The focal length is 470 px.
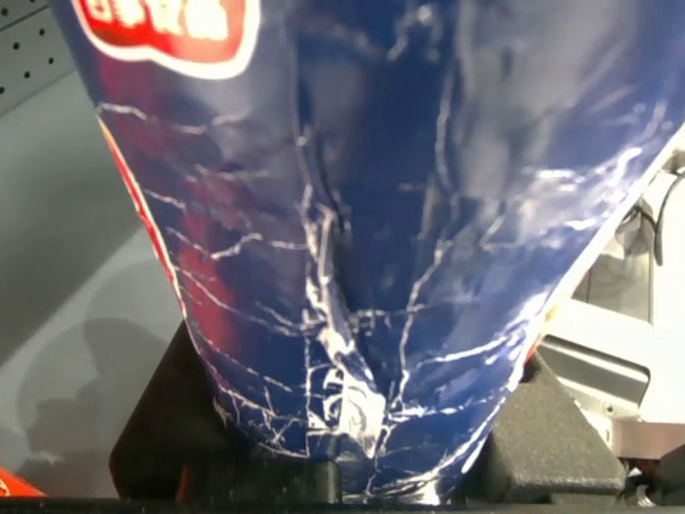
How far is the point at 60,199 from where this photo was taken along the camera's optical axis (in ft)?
0.96

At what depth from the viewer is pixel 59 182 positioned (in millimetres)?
301

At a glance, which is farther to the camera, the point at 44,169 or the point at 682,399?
the point at 682,399

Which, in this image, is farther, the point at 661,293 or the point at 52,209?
the point at 661,293

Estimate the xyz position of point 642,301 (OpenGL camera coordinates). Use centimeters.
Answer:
(29.5, -4.5, -48.5)

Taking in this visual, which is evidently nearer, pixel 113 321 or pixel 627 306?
pixel 113 321

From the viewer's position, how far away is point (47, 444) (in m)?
0.21

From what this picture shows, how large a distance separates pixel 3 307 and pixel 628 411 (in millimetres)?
474

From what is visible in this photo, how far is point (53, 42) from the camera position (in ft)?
1.13

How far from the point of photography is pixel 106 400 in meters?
0.23

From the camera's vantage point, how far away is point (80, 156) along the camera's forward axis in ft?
1.04

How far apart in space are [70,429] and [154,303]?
0.08 metres

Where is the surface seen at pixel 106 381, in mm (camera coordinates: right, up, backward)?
(-123, -65, -231)

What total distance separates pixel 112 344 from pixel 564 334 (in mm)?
383

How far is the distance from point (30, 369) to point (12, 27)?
0.25 m

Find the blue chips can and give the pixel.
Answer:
(386, 214)

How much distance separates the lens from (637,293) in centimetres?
49.2

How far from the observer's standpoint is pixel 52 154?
0.31m
